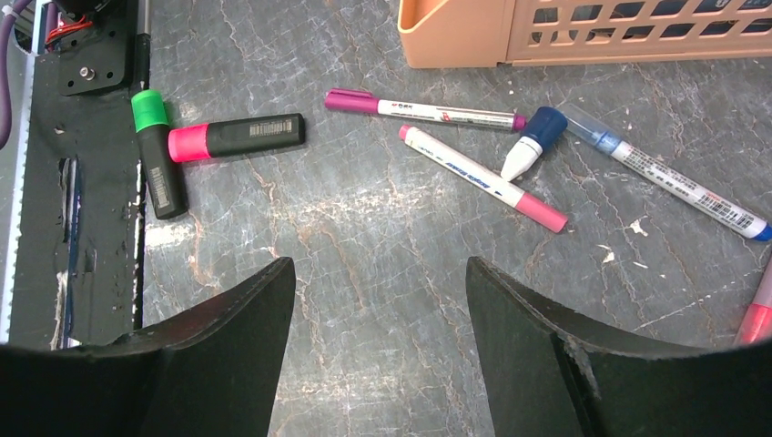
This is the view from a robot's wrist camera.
What direction, left or right, puts the gripper in line with the purple marker near (352,100)?
That's left.
how far do I still have to push forward to be even with the blue-capped marker near (548,123)
That'd be 11.8 cm.
What is the lateral distance, with direction, from the gripper tips to the blue-capped marker near (548,123)?
10.3 cm to the right, more or less.
How far must I push the gripper forward so the fingertips line up with the purple marker near (352,100)?
Looks like 16.3 cm.
What lateral correction lines the TCP up with the pink-ended marker near (416,138)?
Should be 2.3 cm to the right.
